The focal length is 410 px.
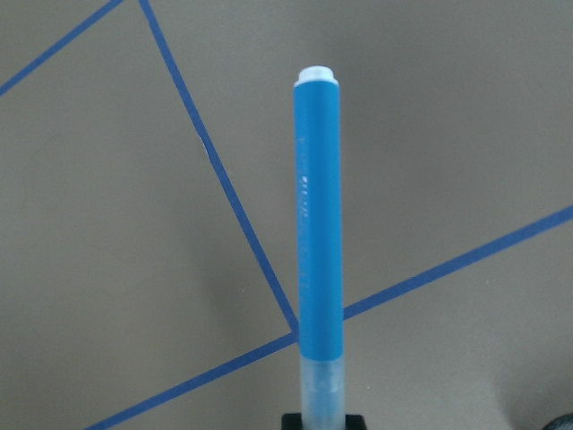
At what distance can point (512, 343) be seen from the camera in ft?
1.09

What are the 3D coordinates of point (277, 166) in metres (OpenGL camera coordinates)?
(-0.008, 0.045, -0.394)

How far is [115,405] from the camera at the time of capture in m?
0.44

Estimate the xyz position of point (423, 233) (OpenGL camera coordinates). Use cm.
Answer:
(11.7, -1.7, -35.5)

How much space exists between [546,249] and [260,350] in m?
0.26

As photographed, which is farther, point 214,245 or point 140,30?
point 140,30

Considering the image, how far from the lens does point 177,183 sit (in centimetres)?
42.5

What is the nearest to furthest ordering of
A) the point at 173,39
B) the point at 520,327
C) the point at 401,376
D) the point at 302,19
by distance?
the point at 520,327
the point at 401,376
the point at 302,19
the point at 173,39

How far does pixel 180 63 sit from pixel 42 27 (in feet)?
0.64

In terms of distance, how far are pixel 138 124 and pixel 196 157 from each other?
79 millimetres

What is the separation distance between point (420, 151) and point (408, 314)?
0.464 feet

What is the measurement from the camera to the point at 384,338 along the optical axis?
363 mm

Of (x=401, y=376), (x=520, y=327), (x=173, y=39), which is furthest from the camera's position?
(x=173, y=39)

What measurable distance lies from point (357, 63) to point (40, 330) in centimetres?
45.2

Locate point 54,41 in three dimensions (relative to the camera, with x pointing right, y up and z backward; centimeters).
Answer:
(-26.8, 19.8, -47.5)

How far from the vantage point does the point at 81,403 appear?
45.7cm

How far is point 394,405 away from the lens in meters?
0.36

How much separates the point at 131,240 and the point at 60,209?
10.1cm

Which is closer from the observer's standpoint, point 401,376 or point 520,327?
point 520,327

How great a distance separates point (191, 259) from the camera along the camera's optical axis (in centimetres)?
41.9

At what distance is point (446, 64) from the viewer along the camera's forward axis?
0.35 metres

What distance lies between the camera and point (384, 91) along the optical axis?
366 mm

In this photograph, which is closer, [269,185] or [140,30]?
[269,185]
